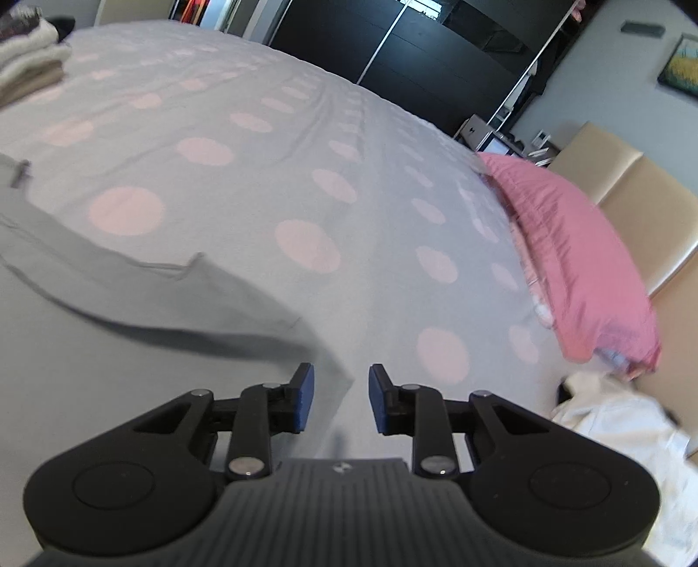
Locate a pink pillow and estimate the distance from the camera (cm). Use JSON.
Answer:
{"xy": [580, 257], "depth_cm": 59.2}

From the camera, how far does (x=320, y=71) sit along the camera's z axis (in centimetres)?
106.3

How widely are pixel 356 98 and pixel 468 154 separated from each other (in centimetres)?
56.0

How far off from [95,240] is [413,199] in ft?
1.597

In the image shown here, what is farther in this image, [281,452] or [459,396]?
[459,396]

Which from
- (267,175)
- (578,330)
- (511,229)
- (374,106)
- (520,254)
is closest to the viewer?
(267,175)

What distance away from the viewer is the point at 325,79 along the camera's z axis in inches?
38.30

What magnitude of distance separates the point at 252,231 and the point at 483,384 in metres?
0.284

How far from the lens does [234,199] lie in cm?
31.9

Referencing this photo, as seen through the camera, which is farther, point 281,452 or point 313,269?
point 313,269

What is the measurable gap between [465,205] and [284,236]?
519 millimetres

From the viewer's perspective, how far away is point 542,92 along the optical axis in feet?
5.591

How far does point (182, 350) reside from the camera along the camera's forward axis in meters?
0.195

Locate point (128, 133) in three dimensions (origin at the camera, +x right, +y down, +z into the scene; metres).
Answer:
(-0.267, -0.199, 0.304)

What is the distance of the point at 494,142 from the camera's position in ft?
4.581

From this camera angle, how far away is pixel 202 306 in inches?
8.53

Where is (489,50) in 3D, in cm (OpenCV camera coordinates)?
(99.5, -167.2, 161.6)

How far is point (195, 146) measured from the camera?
349mm
